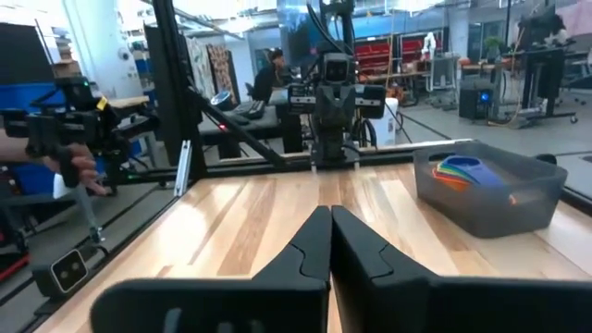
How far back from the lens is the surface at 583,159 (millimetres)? 2509mm
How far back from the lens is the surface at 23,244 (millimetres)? 2179mm
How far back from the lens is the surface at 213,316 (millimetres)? 33mm
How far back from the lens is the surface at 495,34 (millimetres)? 3923mm
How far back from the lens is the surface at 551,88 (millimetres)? 3674mm
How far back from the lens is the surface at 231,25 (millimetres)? 3552mm
